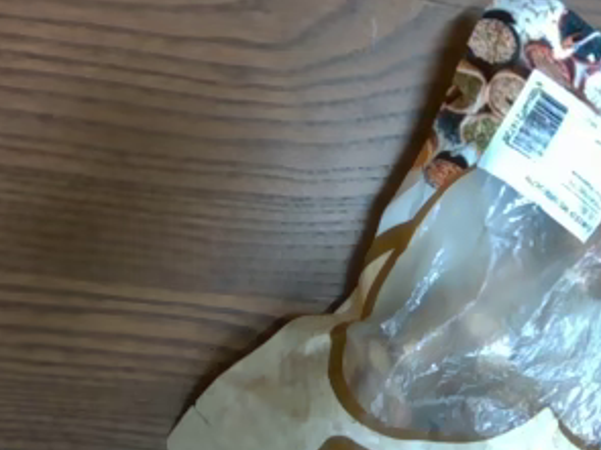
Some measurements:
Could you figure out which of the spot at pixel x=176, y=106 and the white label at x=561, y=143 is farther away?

The spot at pixel x=176, y=106.

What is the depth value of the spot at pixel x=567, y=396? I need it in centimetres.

Approx. 21.5 centimetres.

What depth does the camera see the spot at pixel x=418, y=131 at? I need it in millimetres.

Approx. 262 millimetres.

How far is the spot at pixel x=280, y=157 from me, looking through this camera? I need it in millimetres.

Approx. 261 millimetres.

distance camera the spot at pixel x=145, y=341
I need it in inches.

Approx. 10.3 inches.

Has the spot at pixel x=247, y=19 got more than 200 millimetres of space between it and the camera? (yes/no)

Yes.

